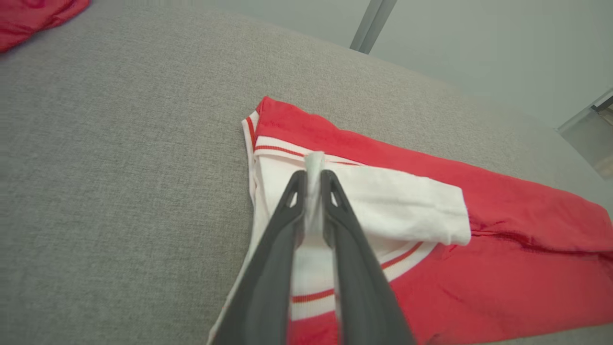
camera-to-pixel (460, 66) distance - 70 cm.
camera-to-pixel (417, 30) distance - 63 cm.
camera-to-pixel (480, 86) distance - 75 cm.
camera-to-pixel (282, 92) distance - 23 cm.
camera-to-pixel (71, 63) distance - 17 cm.
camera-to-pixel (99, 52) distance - 19 cm.
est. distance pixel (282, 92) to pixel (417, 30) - 59 cm.
